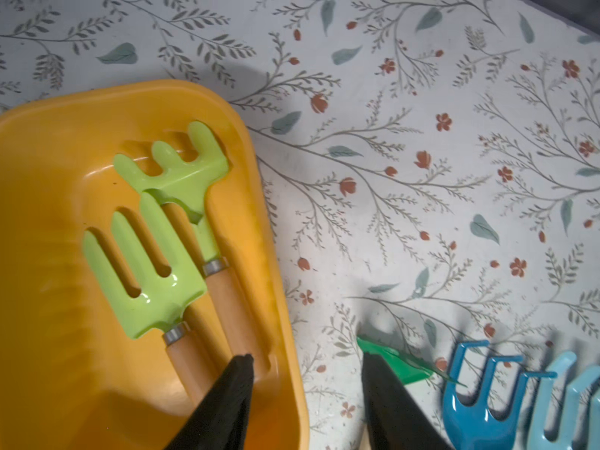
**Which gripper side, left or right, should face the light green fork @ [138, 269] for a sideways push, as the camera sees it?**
left

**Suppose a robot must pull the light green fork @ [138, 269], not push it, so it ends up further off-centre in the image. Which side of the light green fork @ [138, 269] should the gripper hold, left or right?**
left

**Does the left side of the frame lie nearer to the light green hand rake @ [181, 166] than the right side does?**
yes

